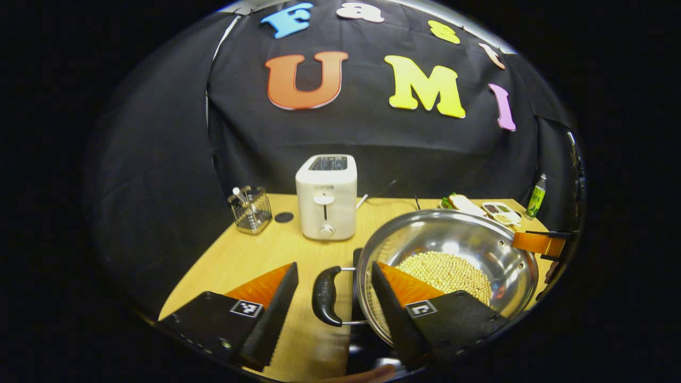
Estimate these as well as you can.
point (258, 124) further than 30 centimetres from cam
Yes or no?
yes
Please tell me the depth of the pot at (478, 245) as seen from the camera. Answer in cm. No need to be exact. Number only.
20
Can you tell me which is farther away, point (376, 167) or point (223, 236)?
point (376, 167)
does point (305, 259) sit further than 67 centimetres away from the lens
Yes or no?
no
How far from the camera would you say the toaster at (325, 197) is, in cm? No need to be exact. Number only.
30
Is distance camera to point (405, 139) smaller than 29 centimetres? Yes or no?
no
